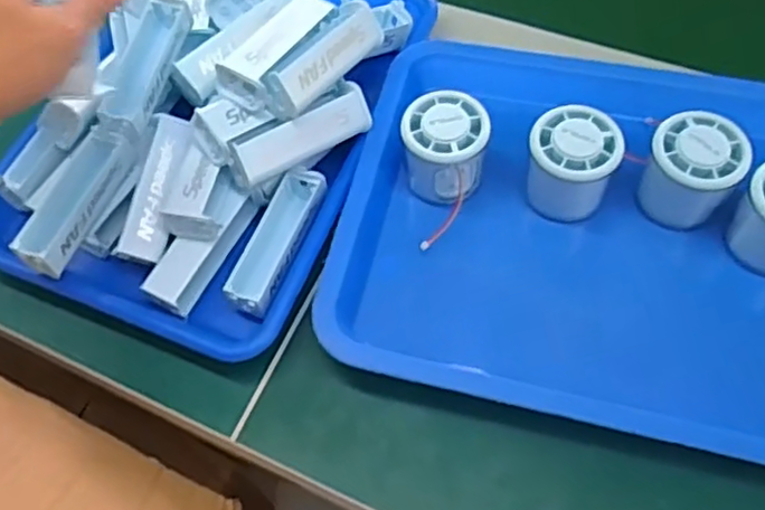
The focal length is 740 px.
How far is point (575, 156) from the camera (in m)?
0.469
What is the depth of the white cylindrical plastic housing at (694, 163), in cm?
48.4
